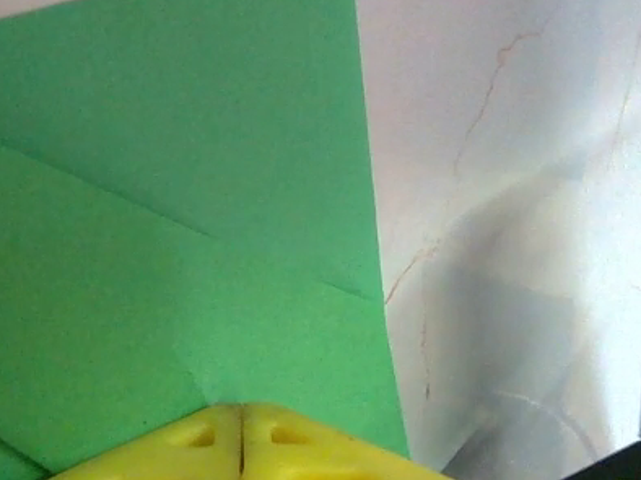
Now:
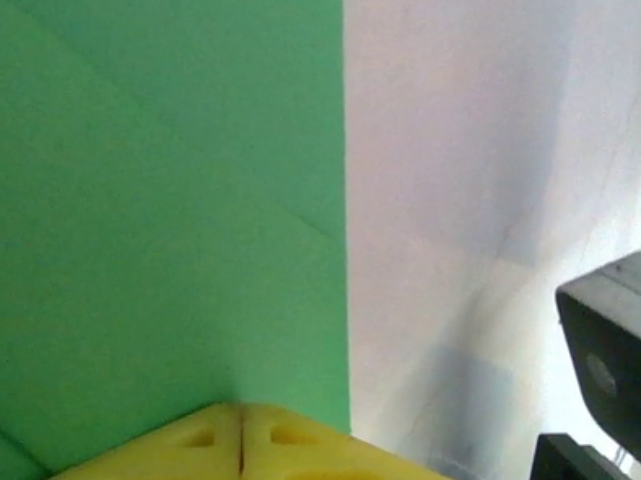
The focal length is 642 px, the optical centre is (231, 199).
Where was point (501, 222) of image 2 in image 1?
[492, 38]
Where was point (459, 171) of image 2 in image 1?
out of view
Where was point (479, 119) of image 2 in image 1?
out of view
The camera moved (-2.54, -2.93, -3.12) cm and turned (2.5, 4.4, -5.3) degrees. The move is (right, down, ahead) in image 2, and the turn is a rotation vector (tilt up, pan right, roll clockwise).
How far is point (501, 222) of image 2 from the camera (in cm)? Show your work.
Match in image 1: (492, 38)
Lens distortion: small
Corrected for the turn = (492, 38) rotated by (-2.5, -4.4, 5.3) degrees = (446, 93)
Disparity in y = 93 - 222 = -129 px
Pixels from centre = 93 - 199 = -106 px
Depth = (focal length * move down - pixels from centre * move ahead) / disparity = (642 * (-2.93) - (-106) * (-3.12)) / (-129) = (-1881.06 - 330.72) / (-129) = -2211.78 / (-129) = 17.1 cm
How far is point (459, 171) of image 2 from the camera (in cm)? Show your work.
Match in image 1: out of view, so can't triangulate
Depth ~ 14.1 cm
